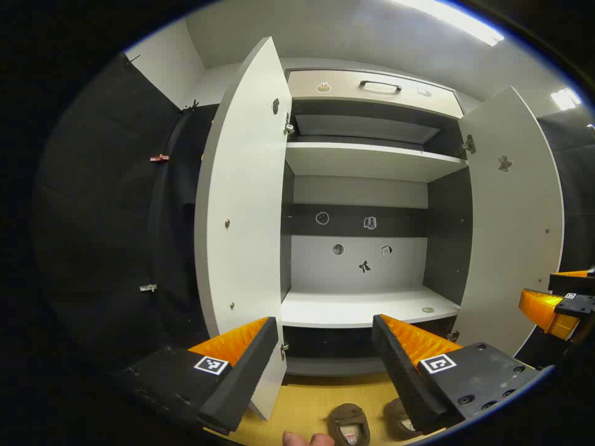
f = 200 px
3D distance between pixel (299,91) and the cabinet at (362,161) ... 28.7 centimetres
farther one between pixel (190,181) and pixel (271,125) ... pixel (190,181)
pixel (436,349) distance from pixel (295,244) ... 61.5 centimetres
